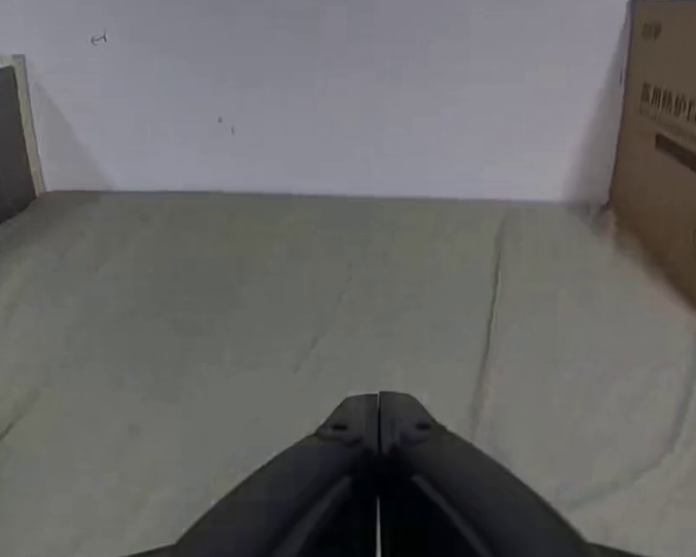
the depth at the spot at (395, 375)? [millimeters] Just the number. 580
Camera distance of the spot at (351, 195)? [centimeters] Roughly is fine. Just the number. 111
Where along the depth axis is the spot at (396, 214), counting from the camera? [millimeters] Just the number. 1012
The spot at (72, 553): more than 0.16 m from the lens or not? yes
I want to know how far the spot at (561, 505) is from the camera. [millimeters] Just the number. 402
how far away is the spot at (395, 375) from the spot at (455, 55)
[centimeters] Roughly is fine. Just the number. 72
